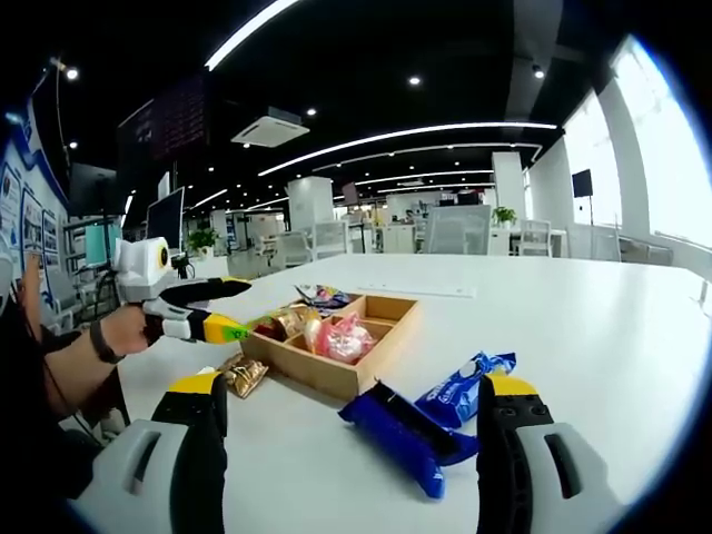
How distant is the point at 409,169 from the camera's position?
5.488m

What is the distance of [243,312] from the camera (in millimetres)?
499

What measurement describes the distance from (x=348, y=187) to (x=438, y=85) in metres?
2.144

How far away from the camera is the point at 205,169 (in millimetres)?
4088

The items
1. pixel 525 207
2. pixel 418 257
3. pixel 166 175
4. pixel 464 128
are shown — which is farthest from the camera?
pixel 525 207

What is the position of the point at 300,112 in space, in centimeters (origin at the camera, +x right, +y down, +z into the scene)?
(-79.8, -243.5, 293.5)

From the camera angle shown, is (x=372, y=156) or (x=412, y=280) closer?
(x=412, y=280)

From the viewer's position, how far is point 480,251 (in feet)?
3.840

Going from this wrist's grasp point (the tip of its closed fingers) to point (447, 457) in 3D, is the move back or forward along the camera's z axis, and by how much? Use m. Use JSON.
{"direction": "back", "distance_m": 0.026}

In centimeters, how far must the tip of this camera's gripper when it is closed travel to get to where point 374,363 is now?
10.7

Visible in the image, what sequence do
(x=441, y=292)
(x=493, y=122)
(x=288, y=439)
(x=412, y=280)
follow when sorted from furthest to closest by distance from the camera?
(x=493, y=122)
(x=412, y=280)
(x=441, y=292)
(x=288, y=439)

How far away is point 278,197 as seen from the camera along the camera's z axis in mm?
5288

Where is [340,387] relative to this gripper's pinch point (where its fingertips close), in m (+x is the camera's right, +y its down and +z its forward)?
(-0.023, 0.059, 0.082)

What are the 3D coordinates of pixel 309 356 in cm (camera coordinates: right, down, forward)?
(-4.3, 8.6, 22.3)

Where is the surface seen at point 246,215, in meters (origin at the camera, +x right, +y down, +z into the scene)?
(-2.625, -1.385, 5.240)

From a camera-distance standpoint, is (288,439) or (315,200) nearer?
(288,439)

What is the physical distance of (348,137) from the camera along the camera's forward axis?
13.336 ft

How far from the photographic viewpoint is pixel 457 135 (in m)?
4.016

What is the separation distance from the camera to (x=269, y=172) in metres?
4.982

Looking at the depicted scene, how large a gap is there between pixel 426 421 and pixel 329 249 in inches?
116.09

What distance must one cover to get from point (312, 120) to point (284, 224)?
107.92 inches

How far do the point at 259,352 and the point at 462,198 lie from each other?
6035 mm

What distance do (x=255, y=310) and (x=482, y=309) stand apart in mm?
484

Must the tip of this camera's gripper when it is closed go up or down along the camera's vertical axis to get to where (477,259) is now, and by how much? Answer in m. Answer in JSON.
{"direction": "up", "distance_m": 0.102}

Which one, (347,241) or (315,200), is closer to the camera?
(347,241)

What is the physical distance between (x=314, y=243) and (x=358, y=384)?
2.818m

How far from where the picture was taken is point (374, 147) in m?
4.751
